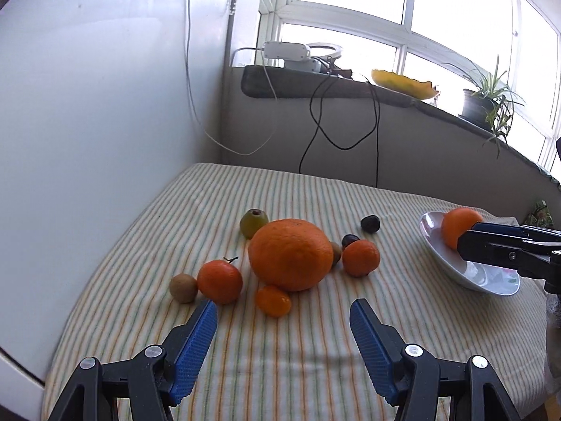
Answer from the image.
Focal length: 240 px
**which one closer to camera, the striped cloth seen at x=283, y=407 or the large orange seen at x=289, y=252?**
striped cloth

**How far should the jaws open to grab the large orange seen at x=289, y=252 (millimeters)? Just the number.**
70

